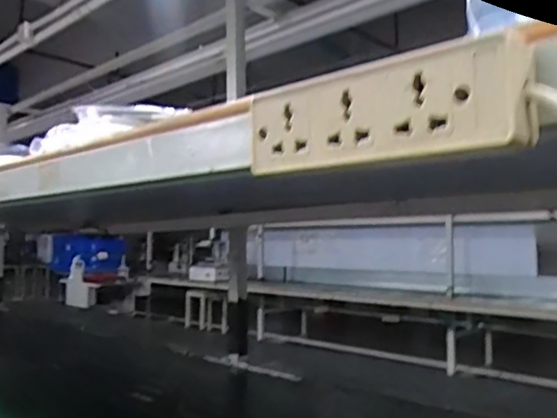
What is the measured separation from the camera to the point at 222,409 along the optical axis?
178.6 cm

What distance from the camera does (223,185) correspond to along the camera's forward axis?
5.409ft

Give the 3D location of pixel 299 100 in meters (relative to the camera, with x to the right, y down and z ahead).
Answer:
(0.013, -0.066, 0.335)

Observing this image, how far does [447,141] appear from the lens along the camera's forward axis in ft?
0.864

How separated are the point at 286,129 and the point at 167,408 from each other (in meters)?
1.553

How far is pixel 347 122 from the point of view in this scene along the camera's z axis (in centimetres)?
30.6

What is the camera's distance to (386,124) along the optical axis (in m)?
0.289

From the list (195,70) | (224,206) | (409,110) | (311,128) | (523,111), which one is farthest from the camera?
(195,70)

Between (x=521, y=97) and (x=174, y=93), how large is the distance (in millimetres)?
2133

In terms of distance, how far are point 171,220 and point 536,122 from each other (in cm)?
159.2

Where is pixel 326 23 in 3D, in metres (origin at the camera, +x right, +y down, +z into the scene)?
(0.159, -0.610, 1.820)

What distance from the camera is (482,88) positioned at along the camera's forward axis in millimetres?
251

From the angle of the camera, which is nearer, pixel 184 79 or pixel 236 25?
pixel 236 25

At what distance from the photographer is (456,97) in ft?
0.858

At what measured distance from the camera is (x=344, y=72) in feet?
1.020

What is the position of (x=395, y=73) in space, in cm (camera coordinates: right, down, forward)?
(6.0, -7.0, 28.5)

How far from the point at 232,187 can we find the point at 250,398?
2.331ft

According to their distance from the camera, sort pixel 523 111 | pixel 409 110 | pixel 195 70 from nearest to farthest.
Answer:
pixel 523 111 < pixel 409 110 < pixel 195 70

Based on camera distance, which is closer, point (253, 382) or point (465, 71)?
point (465, 71)

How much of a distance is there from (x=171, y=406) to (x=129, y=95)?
136.7 centimetres

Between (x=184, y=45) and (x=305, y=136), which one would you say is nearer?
(x=305, y=136)

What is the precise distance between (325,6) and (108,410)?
56.64 inches

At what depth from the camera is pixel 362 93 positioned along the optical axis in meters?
0.302
